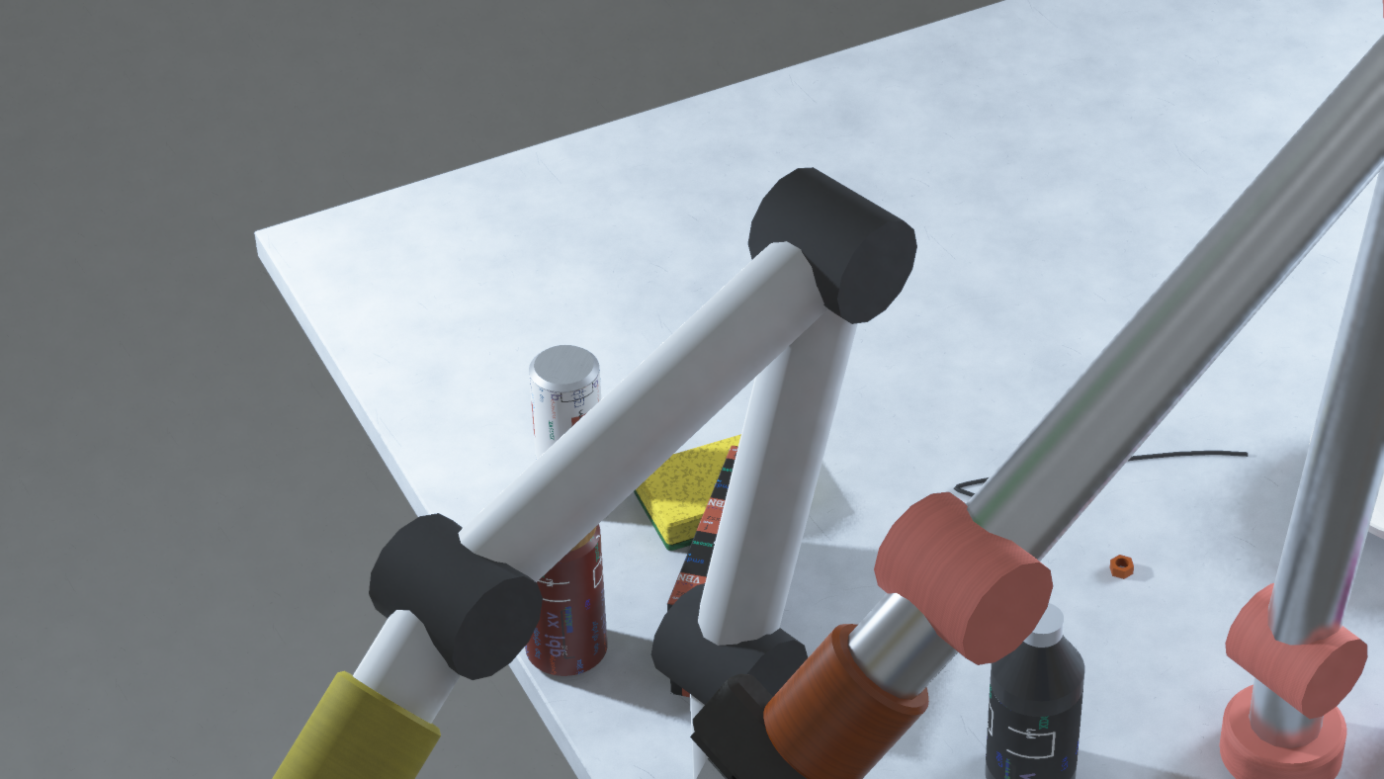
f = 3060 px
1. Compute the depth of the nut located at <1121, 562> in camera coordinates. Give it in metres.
Looks like 2.30 meters.
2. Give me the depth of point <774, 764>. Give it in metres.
It's 1.69 meters away.
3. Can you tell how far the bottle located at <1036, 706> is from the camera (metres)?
2.06 meters, roughly.
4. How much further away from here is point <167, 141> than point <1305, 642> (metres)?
Close to 2.22 meters.
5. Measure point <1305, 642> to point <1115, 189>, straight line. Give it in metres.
My estimate is 0.69 meters.
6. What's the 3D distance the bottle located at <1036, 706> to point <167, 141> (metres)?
Estimated: 2.47 meters.
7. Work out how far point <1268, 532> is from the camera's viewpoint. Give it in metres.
It's 2.33 meters away.
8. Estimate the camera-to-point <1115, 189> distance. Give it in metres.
Estimated at 2.65 meters.
